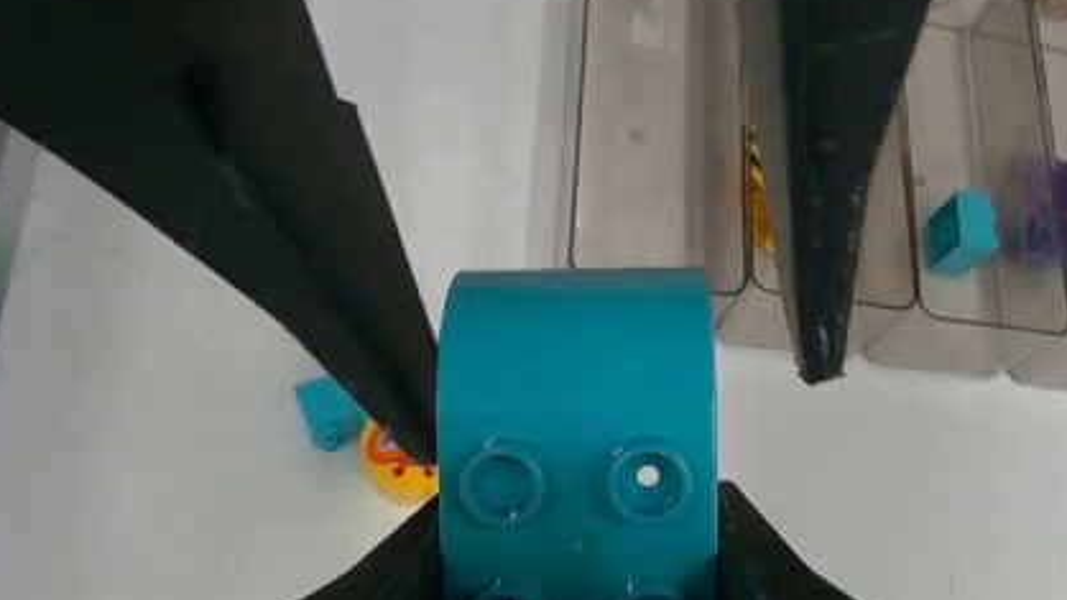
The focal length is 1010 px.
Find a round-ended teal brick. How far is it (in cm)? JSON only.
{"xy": [580, 473], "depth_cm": 11.7}
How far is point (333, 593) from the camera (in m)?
0.10
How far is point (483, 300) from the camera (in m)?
0.12
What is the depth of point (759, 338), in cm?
48.4
